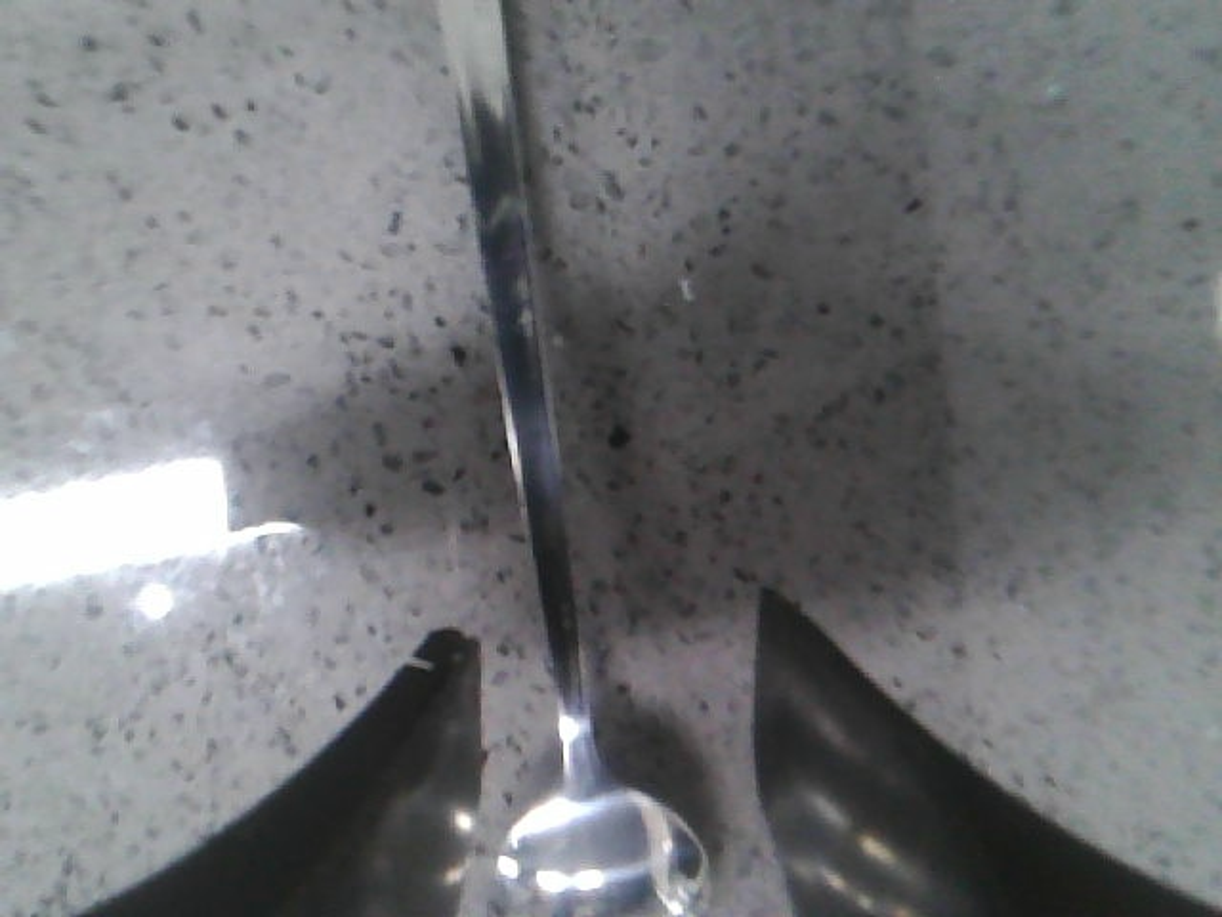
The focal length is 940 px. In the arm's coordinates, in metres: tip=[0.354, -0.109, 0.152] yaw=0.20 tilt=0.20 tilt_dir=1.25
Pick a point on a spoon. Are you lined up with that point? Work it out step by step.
Spoon: at (600, 849)
Spot straight below the gripper: (604, 596)
Offset right in the picture ≈ -0.002 m
Offset up in the picture ≈ -0.045 m
Picture right, in the arm's axes = (cos(yaw), sin(yaw)) = (cos(0.20), sin(0.20)) = (0.980, 0.199)
Picture up, in the arm's axes = (-sin(yaw), cos(yaw)) = (-0.199, 0.980)
Move = offset right × picture right + offset up × picture up = -0.002 × (0.980, 0.199) + (-0.045) × (-0.199, 0.980) = (0.007, -0.044) m
Target = tip + move = (0.354, -0.109) + (0.007, -0.044) = (0.361, -0.153) m
Length of the move = √(0.007² + (-0.044)²) = 0.045 m
Lined up (within 0.02 m)? 0.045 ≥ 0.02, so no
